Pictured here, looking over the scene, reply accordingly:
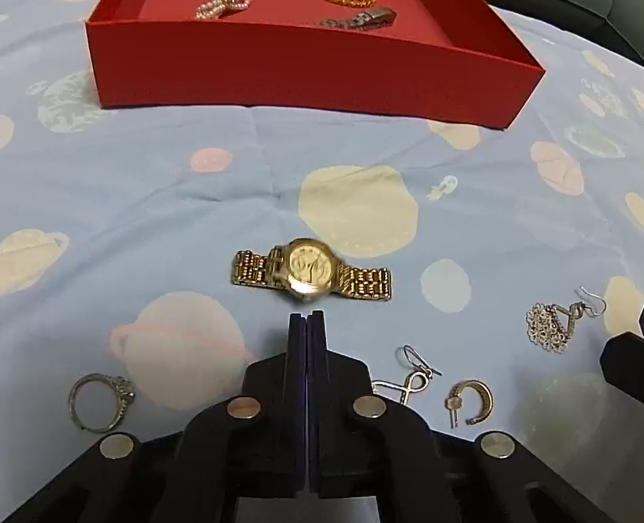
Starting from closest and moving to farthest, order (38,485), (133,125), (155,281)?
(38,485) → (155,281) → (133,125)

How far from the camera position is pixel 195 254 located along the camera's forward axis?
0.15 metres

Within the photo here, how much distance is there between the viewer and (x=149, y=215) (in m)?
0.15

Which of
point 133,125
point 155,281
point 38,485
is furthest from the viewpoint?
point 133,125

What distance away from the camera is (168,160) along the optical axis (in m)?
0.17

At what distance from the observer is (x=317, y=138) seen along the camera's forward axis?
19.0 centimetres

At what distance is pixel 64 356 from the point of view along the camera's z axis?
0.12 meters

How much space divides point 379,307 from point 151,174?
109 mm

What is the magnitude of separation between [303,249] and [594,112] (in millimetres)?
313

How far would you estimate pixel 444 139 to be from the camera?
0.691ft

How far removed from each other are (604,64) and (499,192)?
0.36 m

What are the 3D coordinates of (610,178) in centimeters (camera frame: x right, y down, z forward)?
(21.2, -5.6, 24.0)

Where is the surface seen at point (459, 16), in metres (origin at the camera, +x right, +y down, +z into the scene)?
(0.108, -0.184, 0.258)

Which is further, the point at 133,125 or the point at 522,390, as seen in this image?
the point at 133,125

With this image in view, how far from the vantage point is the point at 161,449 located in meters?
0.07

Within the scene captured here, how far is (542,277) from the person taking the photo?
0.586ft

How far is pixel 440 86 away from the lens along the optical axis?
195mm

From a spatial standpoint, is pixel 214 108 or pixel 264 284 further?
pixel 214 108

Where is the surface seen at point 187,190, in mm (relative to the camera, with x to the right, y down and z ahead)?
(-56, -29, 161)

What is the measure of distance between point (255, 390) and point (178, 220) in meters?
0.09

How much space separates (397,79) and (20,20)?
0.899 feet

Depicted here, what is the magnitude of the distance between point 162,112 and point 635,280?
0.28 meters
